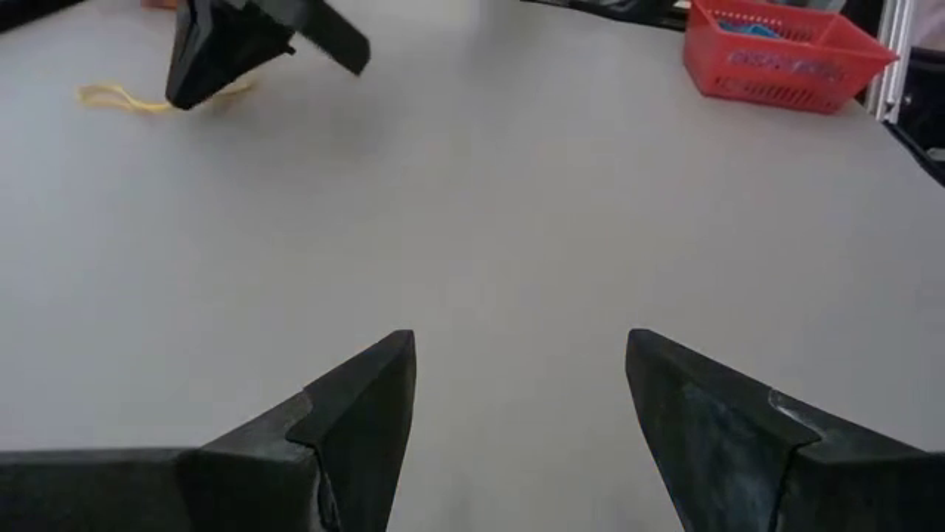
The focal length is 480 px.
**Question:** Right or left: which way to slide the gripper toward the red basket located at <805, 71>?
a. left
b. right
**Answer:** b.

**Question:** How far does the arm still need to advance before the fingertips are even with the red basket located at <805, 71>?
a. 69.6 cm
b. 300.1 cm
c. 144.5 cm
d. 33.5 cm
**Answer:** d.

